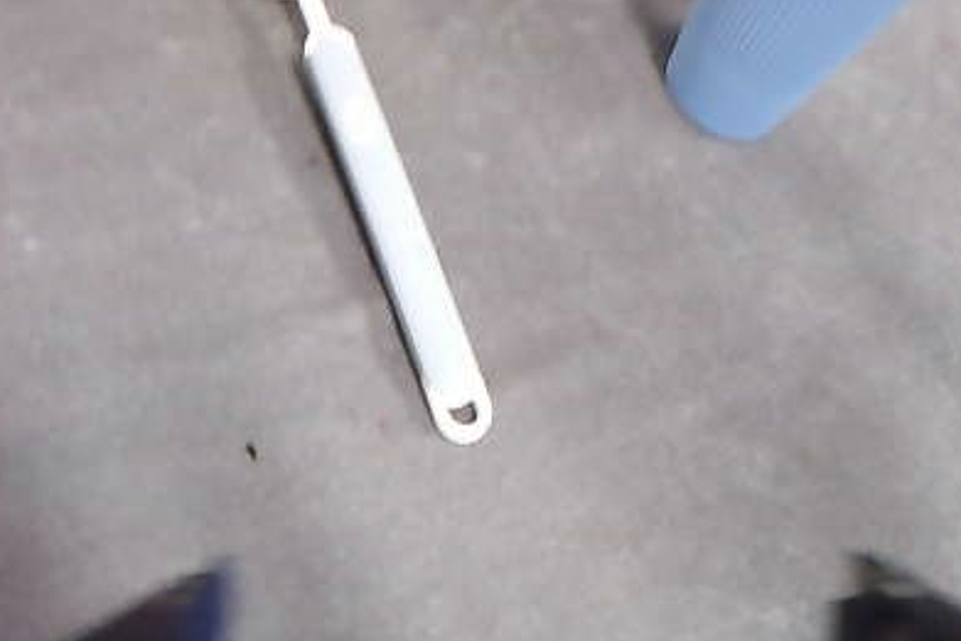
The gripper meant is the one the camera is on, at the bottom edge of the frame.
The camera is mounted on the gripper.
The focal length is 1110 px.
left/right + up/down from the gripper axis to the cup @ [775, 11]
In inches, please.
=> 3.6 inches right, 2.0 inches up
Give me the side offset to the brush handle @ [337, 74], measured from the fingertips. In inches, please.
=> 2.9 inches left
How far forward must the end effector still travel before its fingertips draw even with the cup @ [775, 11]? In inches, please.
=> 13.8 inches
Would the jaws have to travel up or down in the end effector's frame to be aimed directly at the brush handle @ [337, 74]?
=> up
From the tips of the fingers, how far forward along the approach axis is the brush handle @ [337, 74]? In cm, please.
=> 30.6 centimetres
